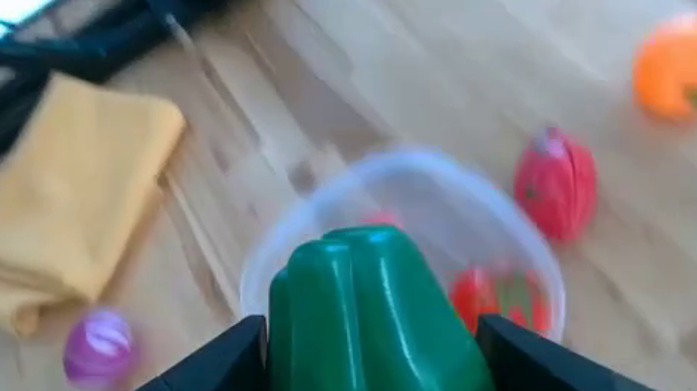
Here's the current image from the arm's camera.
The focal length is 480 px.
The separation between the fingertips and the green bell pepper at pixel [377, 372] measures 2 centimetres.
